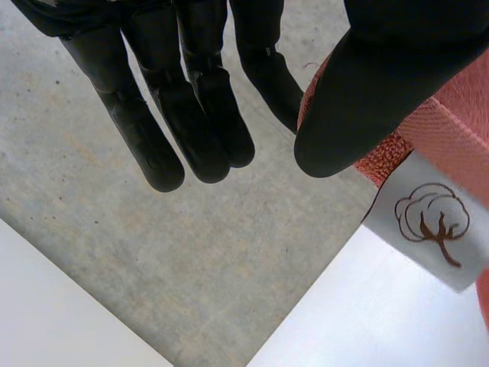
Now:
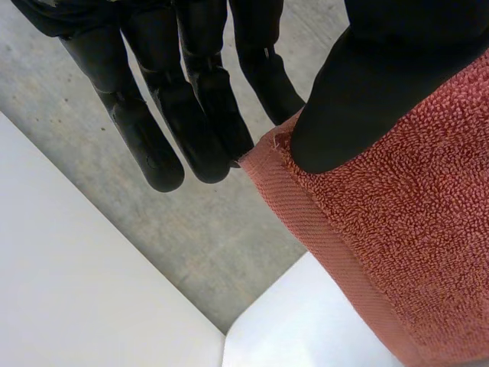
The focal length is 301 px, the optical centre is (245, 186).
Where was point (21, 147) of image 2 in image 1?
[19, 248]
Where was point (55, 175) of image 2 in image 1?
[52, 271]
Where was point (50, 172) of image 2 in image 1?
[48, 269]
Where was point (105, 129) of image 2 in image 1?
[99, 222]
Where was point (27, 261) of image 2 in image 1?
out of view
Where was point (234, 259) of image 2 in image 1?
[224, 330]
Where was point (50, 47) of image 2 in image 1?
[45, 152]
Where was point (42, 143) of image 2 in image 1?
[36, 239]
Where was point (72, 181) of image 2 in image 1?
[67, 273]
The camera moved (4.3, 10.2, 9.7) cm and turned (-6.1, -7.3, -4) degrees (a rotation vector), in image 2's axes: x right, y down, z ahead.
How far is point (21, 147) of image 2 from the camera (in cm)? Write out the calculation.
Same point in image 1: (19, 248)
Lens distortion: small
With the camera's turn undone = (19, 248) rotated by (6.1, 7.3, 4) degrees = (74, 198)
Parallax in x = 74 − 21 = 53 px
Pixels from centre = 74 − 245 = -171 px
Depth = (focal length × move right − pixels from centre × move ahead) ÷ parallax = (301 × 4.3 − (-171) × 9.7) ÷ 53 = (1294.3 − (-1658.7)) ÷ 53 = 2953 ÷ 53 = 55.7 cm
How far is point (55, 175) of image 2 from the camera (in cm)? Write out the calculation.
Same point in image 1: (52, 271)
Lens distortion: small
With the camera's turn undone = (52, 271) rotated by (6.1, 7.3, 4) degrees = (102, 222)
Parallax in x = 102 − 55 = 47 px
Pixels from centre = 102 − 245 = -143 px
Depth = (focal length × move right − pixels from centre × move ahead) ÷ parallax = (301 × 4.3 − (-143) × 9.7) ÷ 47 = (1294.3 − (-1387.1)) ÷ 47 = 2681.4 ÷ 47 = 57.1 cm
